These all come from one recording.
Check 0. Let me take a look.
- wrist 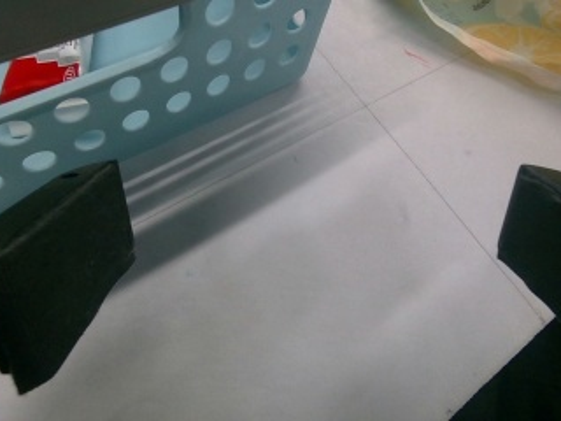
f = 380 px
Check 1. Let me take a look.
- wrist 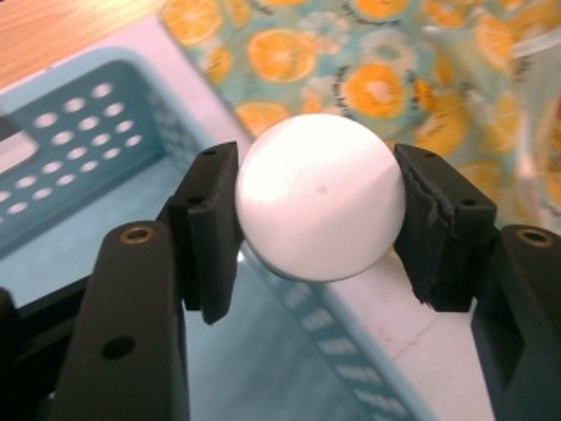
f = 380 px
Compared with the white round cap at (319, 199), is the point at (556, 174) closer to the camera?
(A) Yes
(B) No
B
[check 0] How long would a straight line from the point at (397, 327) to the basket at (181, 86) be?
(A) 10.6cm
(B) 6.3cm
A
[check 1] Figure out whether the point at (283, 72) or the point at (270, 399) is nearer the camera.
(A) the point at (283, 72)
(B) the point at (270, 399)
B
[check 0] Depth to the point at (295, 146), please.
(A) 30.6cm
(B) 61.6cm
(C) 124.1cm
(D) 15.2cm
D
